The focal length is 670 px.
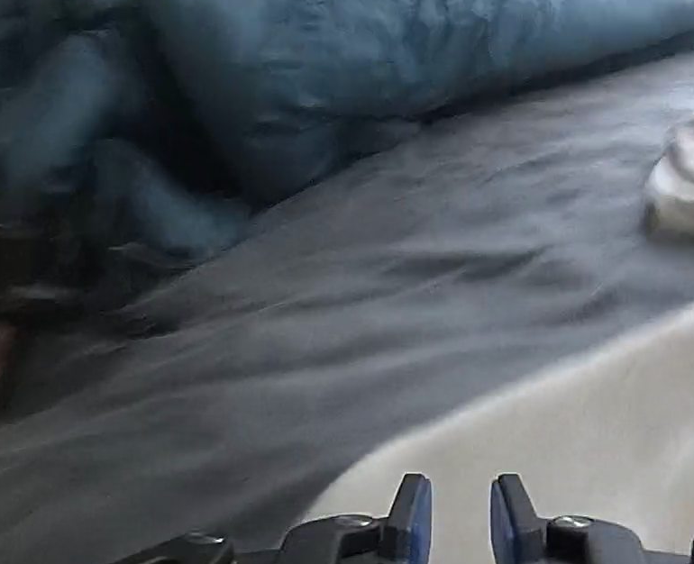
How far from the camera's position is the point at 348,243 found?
0.61m

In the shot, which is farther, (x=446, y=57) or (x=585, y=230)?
(x=446, y=57)

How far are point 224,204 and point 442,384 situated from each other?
1.515 feet

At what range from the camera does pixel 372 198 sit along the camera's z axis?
0.71 m

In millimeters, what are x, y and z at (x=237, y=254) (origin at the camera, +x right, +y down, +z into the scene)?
(-108, -28, 652)

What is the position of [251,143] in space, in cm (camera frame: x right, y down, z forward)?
(-11.4, -16.3, 77.5)

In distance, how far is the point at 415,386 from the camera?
0.37 meters

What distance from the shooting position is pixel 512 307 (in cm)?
42.9

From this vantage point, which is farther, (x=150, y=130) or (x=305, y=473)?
(x=150, y=130)

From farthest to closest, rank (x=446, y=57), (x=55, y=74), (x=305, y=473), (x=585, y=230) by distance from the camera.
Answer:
1. (x=446, y=57)
2. (x=55, y=74)
3. (x=585, y=230)
4. (x=305, y=473)

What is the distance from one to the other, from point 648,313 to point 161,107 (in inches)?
23.72

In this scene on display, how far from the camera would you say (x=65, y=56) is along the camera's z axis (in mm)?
716

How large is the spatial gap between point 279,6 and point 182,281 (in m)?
0.37

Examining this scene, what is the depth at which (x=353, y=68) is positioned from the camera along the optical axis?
0.81 metres

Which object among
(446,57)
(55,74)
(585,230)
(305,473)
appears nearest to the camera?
(305,473)

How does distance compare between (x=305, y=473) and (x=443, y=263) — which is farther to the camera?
(x=443, y=263)

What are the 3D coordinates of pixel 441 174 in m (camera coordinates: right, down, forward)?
(0.102, -0.119, 0.728)

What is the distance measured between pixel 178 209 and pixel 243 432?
389mm

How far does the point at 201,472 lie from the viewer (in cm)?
34.6

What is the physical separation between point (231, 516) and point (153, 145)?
552mm

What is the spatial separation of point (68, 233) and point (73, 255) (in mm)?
27

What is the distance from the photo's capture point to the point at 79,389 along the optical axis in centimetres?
47.3

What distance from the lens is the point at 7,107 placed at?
683 mm
